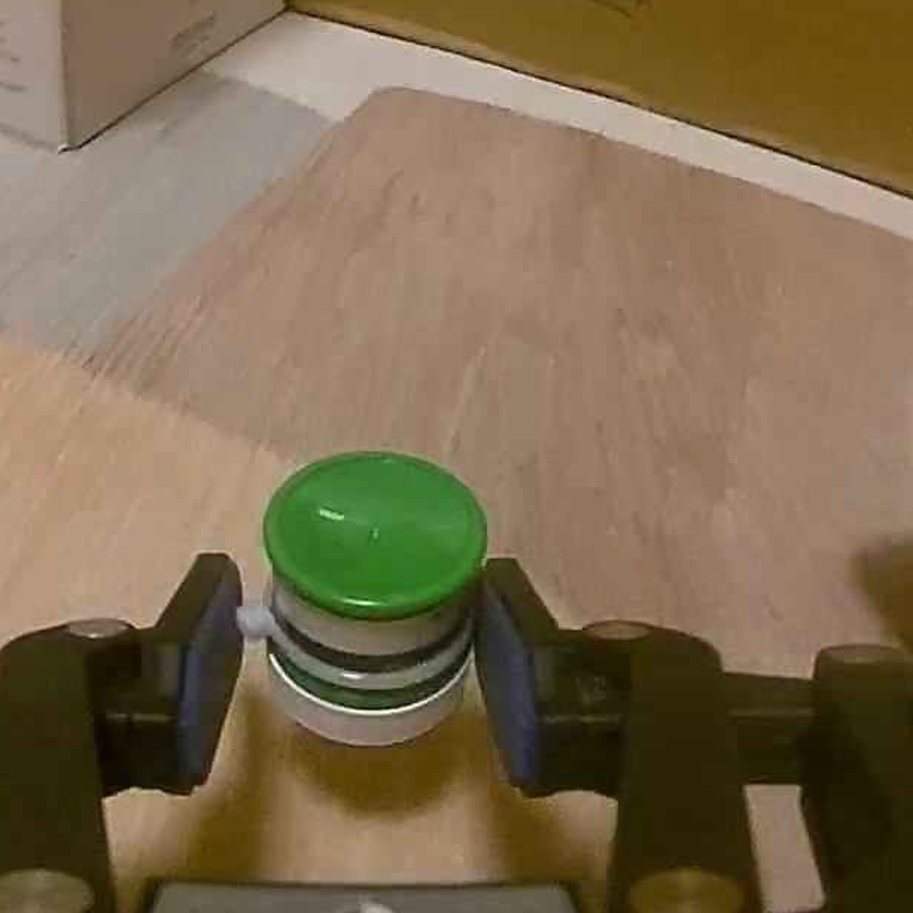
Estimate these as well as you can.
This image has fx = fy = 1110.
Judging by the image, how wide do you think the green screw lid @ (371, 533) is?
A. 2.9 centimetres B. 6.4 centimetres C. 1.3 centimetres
A. 2.9 centimetres
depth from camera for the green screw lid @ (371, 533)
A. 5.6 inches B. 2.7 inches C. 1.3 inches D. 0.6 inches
A. 5.6 inches
